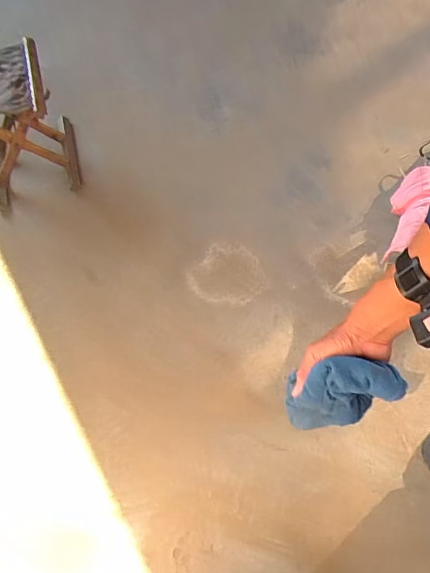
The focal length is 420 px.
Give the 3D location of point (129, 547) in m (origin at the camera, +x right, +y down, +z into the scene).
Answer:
(-0.164, 0.502, 0.791)

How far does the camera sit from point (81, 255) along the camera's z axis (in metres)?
1.061

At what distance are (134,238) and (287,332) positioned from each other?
17.63 inches

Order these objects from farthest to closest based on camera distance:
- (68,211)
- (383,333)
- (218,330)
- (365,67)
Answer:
(365,67) → (68,211) → (218,330) → (383,333)

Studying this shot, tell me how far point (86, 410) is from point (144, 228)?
0.465 m

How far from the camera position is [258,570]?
73.3cm

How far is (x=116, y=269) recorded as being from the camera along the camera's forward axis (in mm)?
1056

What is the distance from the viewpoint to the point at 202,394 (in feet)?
2.942

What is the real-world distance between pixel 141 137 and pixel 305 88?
53.0 centimetres

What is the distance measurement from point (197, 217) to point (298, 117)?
53.4cm

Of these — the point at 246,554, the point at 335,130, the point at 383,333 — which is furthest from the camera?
the point at 335,130

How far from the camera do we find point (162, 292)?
1.015 metres

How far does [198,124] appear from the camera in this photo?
1.348 meters

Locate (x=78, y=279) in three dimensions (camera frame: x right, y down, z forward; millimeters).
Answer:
(-336, -16, 1040)

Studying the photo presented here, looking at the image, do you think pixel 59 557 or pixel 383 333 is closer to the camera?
pixel 383 333

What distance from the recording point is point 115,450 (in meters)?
0.849

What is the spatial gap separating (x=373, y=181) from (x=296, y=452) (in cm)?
75.6

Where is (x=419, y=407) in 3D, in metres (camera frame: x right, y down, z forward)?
(0.421, 0.251, 0.875)

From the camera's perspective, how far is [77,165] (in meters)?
1.227

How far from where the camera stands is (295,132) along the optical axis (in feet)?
4.433

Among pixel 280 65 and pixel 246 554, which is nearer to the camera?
pixel 246 554

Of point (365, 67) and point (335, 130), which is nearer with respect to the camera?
point (335, 130)

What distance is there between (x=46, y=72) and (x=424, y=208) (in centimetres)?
134.3
